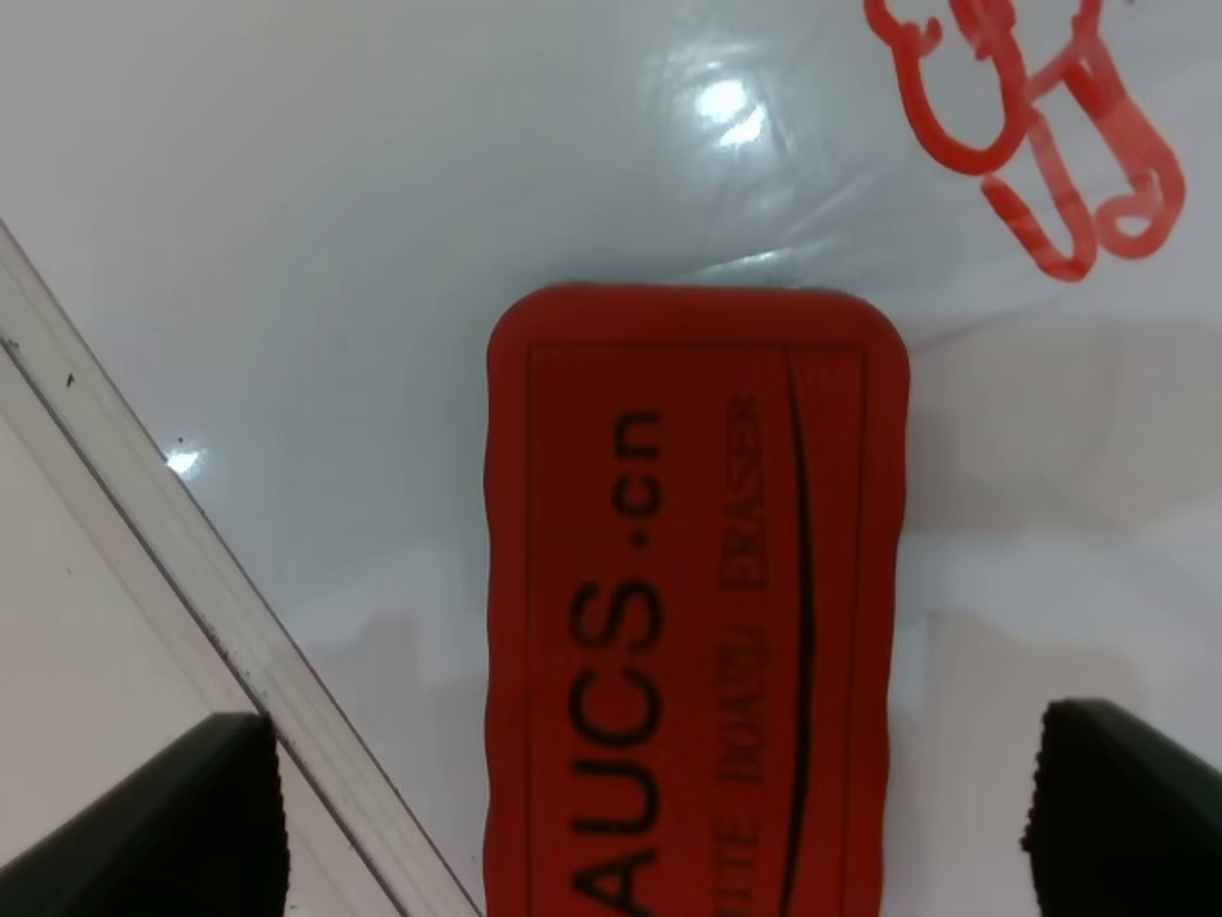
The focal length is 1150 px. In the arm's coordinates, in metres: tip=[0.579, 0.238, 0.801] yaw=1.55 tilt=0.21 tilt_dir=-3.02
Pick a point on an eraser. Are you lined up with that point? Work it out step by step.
Eraser: pixel (695, 595)
Going straight down, the gripper lands at: (653, 629)
Error right in the picture ≈ 0.006 m
Error up in the picture ≈ 0.005 m
Picture right, in the arm's axes = (cos(yaw), sin(yaw)) = (cos(1.55), sin(1.55)) = (0.021, 1.000)
Picture up, in the arm's axes = (-sin(yaw), cos(yaw)) = (-1.000, 0.021)
Move = error right × picture right + error up × picture up = 0.006 × (0.021, 1.000) + 0.005 × (-1.000, 0.021) = (-0.005, 0.006) m
Goal = tip + move = (0.579, 0.238) + (-0.005, 0.006) = (0.574, 0.244) m
Distance to move = √((-0.005)² + 0.006²) = 0.008 m
Lined up (within 0.02 m)? 0.008 < 0.02, so yes
